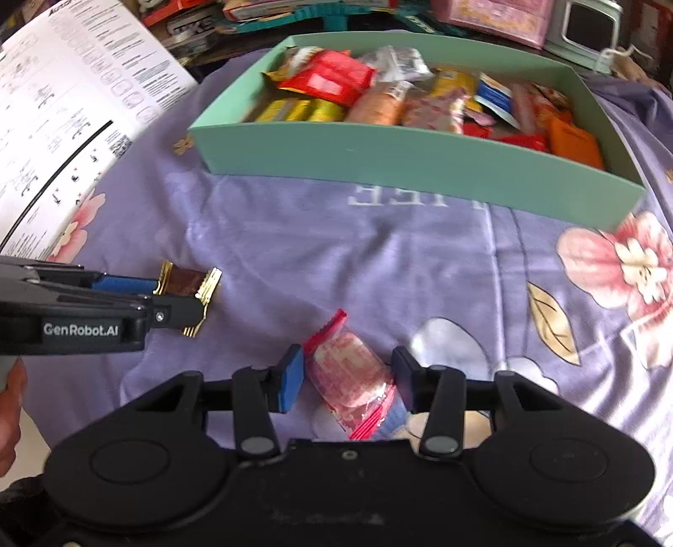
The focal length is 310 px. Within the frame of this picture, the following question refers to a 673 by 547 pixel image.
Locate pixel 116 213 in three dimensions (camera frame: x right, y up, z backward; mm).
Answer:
(-255, 71, -268)

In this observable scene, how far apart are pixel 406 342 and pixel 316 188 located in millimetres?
141

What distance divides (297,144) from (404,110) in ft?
0.36

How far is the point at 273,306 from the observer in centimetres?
19.3

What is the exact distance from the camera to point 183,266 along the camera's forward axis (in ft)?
0.70

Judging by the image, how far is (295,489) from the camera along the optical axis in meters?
0.04

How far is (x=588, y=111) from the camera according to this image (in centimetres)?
22.5

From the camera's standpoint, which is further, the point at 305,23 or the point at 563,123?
the point at 305,23

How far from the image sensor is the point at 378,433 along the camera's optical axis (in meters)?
0.14

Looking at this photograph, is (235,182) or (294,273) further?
(235,182)

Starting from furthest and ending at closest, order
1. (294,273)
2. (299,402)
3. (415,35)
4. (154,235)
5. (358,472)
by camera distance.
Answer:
(415,35) > (154,235) > (294,273) > (299,402) > (358,472)

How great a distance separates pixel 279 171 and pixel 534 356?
0.773ft

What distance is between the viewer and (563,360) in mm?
153

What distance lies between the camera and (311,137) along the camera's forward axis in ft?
0.69

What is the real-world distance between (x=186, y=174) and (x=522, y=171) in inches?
11.88

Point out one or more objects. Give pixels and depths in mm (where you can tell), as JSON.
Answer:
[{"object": "lilac flowered cloth", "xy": [337, 261], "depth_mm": 205}, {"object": "white printed sheet", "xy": [72, 105]}, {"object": "open mint-green cardboard box", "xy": [400, 168], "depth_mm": 218}]

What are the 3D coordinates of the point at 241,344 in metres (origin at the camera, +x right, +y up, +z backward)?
(-0.066, -0.041, -0.182)

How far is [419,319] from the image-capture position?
18.0 cm
